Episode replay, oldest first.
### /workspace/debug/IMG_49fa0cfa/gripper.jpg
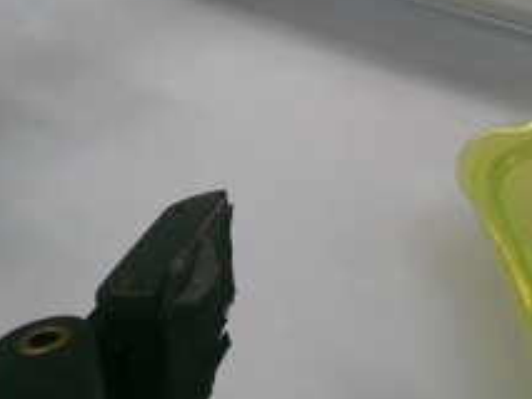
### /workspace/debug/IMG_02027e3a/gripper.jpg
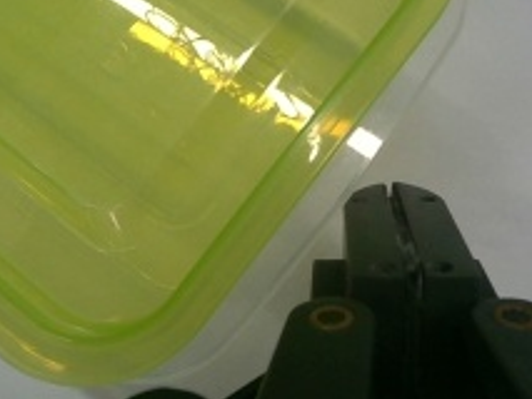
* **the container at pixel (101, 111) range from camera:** 0.152 metres
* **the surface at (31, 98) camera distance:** 0.157 metres
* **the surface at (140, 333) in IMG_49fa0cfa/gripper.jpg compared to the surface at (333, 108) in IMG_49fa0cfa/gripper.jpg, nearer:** the surface at (140, 333) in IMG_49fa0cfa/gripper.jpg
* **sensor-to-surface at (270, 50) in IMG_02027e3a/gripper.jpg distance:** 0.145 metres
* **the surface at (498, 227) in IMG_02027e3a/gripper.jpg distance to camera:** 0.133 metres
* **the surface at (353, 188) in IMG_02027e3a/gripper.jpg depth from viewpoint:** 0.129 metres
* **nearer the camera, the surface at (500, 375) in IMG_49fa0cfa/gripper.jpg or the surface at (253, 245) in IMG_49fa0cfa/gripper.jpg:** the surface at (500, 375) in IMG_49fa0cfa/gripper.jpg
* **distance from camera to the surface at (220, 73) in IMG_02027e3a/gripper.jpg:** 0.147 metres
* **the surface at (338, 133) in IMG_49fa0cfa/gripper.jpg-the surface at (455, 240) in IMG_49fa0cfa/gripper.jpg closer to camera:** the surface at (455, 240) in IMG_49fa0cfa/gripper.jpg
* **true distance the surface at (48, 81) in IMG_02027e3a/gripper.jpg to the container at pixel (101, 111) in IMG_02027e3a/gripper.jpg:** 0.019 metres
